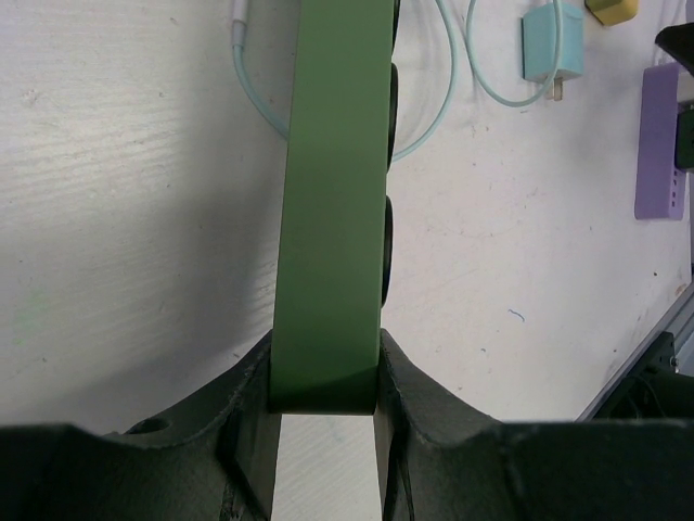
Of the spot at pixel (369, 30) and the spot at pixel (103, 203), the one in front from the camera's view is the spot at pixel (369, 30).
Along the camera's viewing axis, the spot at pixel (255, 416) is 9.4 centimeters out.
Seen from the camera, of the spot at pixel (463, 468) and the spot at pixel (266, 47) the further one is the spot at pixel (266, 47).
